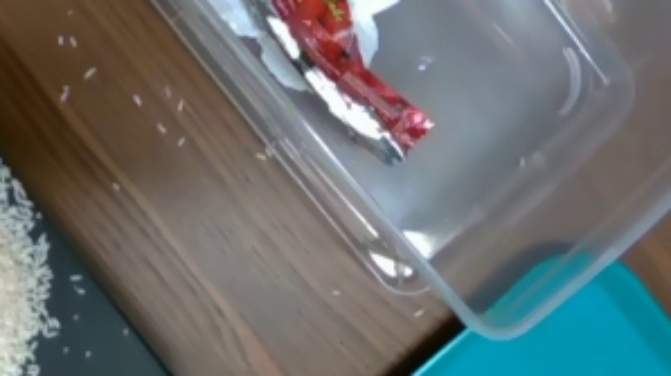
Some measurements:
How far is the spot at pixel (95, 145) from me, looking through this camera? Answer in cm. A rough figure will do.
37
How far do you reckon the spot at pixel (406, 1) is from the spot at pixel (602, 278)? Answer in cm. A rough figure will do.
20
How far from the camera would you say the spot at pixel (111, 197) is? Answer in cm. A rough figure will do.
38
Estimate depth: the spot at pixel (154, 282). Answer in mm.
390
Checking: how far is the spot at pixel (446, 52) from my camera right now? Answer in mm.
420
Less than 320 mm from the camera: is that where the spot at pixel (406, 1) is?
no
